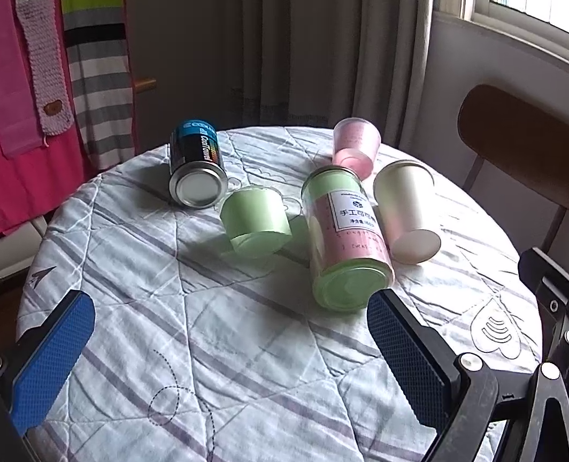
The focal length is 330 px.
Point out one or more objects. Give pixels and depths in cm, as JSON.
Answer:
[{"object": "white paper cup", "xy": [406, 215], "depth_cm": 29.9}, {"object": "table", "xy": [236, 407], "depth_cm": 20.3}, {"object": "towel rack", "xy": [141, 84], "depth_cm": 92.6}, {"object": "small green cup", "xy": [255, 220], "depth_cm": 28.1}, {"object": "pink cup", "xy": [355, 146], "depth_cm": 38.8}]

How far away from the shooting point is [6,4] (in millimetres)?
489

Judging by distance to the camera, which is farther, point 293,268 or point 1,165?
point 1,165

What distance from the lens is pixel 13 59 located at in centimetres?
59.3

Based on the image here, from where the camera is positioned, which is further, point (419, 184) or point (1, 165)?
point (1, 165)

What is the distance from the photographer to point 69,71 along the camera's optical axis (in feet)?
2.413

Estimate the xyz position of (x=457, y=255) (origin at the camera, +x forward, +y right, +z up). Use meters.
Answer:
(0.327, 0.191, -0.031)

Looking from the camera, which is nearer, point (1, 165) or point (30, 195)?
point (1, 165)

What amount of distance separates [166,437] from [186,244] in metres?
0.188

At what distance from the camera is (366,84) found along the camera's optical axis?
846 millimetres

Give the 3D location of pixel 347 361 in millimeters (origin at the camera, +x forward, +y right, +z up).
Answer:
(235, 51, -99)

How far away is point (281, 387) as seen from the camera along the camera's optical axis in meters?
0.217

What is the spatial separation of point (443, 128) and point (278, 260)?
2.493 ft

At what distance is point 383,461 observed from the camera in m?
0.176

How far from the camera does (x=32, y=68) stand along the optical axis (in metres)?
0.646

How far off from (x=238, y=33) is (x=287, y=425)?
1.348 meters

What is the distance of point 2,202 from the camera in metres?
0.756

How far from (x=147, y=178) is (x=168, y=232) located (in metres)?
0.113
